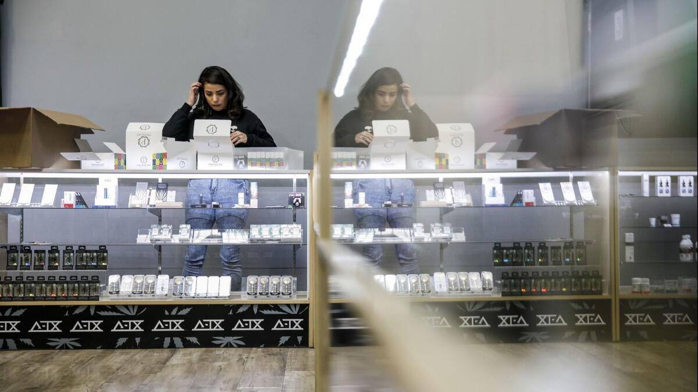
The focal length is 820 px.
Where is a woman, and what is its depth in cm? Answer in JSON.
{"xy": [217, 190], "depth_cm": 455.7}
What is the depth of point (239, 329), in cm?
437.4
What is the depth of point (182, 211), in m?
4.69
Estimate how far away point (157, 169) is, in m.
4.52
